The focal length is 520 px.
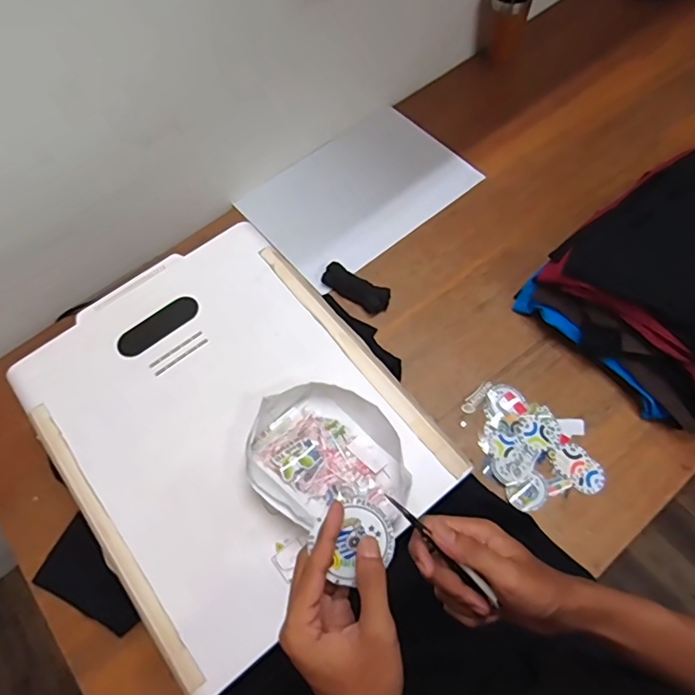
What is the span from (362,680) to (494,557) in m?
0.126

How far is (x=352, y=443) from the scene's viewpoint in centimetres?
63.9

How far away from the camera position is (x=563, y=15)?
1104mm

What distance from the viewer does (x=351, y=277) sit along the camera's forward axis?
3.068 ft

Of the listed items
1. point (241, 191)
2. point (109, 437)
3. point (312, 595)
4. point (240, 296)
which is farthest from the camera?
point (241, 191)

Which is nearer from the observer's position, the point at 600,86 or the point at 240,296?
the point at 240,296

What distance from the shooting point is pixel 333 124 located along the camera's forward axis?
3.750 feet

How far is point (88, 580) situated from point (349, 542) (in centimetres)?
54.8

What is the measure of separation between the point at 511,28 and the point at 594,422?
85.3 centimetres

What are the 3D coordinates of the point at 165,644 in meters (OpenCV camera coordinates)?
(-0.198, 0.324, 0.566)

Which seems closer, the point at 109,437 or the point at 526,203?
the point at 109,437

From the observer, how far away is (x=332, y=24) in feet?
3.480

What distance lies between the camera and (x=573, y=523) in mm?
745

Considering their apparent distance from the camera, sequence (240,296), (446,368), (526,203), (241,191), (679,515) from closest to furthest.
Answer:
(240,296) → (446,368) → (526,203) → (241,191) → (679,515)

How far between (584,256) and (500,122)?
0.595 metres

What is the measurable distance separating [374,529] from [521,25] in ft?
3.733

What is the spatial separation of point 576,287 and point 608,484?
11.75 inches

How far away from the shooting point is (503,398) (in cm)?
82.8

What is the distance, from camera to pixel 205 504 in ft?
2.056

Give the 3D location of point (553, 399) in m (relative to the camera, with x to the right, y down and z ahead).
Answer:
(0.334, 0.084, 0.835)

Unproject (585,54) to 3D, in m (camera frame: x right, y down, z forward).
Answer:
(0.507, -0.624, 1.114)

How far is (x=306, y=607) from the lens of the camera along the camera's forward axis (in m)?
0.356

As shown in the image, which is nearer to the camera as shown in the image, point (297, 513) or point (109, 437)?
point (297, 513)
